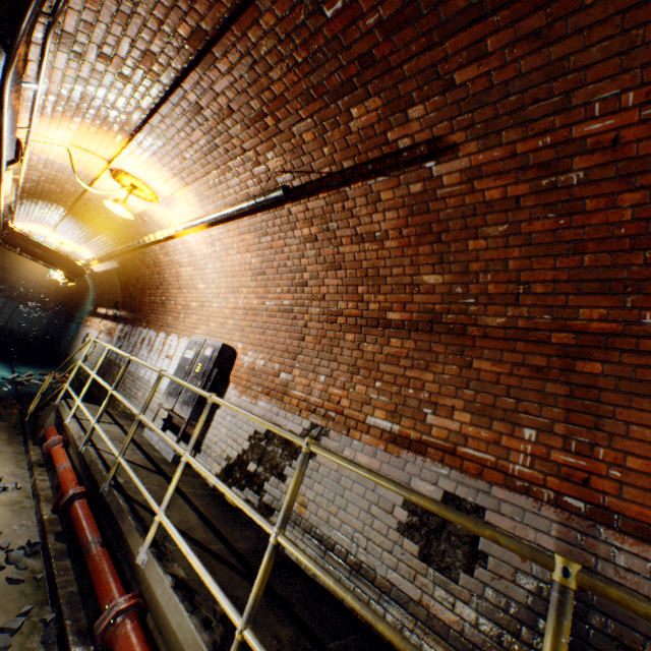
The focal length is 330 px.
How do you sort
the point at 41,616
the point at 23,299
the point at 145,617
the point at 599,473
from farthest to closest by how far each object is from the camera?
the point at 23,299 > the point at 41,616 > the point at 145,617 > the point at 599,473

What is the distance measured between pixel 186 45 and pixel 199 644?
4296mm

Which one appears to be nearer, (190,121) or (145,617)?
(145,617)

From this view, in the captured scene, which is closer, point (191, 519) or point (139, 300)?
point (191, 519)

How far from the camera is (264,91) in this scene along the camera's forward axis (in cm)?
279

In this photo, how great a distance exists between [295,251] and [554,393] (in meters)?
3.22

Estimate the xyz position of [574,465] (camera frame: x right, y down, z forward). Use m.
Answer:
(1.68, 0.94, 2.19)

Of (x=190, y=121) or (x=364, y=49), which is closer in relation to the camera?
(x=364, y=49)

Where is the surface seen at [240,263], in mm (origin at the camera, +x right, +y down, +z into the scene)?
(-1404, -1017, 5379)

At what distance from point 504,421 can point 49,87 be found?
548 centimetres

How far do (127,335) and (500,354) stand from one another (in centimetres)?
1014

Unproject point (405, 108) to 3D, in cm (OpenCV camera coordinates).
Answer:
(62, -169, 253)

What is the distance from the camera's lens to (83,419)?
17.5 ft

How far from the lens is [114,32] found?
2699 mm

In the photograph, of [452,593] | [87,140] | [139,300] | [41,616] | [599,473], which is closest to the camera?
[599,473]

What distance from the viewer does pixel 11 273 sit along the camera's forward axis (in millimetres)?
16062

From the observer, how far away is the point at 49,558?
11.0 ft

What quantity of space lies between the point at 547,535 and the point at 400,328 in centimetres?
195

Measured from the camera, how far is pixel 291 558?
3.24 metres

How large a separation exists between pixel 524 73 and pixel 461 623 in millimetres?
3638

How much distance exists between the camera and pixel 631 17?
1.65 meters

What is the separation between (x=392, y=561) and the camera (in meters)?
2.68

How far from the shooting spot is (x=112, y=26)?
8.69ft
